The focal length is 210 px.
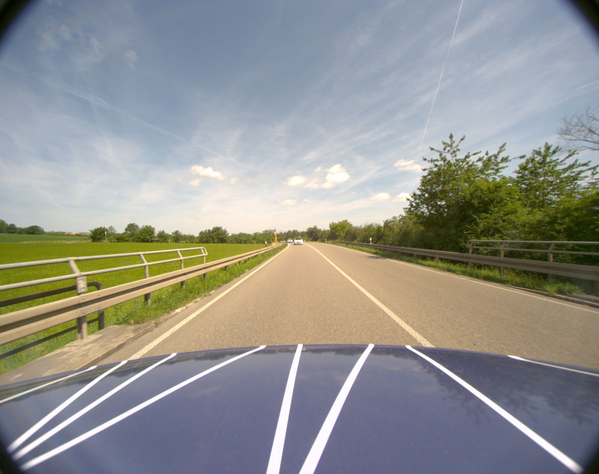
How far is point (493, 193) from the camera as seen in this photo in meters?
10.9

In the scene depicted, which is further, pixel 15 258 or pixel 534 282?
pixel 15 258

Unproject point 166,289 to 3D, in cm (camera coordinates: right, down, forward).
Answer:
(-315, 118, 493)

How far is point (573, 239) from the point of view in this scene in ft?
24.3

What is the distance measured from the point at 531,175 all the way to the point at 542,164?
2.46 feet

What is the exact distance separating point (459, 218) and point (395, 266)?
14.4 feet

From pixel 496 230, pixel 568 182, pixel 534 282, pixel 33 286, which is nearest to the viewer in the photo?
pixel 534 282

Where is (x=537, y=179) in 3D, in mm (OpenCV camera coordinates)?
(13809, -3506, 12252)

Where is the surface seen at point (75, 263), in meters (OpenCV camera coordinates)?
(-25.11, 2.70, 23.46)

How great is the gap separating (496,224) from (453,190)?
3080 mm

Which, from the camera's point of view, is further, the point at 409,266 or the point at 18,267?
the point at 18,267

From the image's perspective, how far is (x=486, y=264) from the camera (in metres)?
7.40

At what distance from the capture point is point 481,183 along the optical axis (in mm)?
10863

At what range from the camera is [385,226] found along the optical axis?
82.6 ft

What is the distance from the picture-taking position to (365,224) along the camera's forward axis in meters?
36.1

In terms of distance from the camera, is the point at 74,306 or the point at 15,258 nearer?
the point at 74,306

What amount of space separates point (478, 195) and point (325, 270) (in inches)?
327

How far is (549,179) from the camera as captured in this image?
12.2 m

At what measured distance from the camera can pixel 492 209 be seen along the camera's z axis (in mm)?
10214

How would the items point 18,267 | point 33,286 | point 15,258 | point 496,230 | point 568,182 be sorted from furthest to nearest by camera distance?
point 15,258
point 18,267
point 33,286
point 568,182
point 496,230

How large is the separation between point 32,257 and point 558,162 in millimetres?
53843

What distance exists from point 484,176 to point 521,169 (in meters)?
2.83

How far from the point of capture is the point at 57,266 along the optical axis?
21250 mm
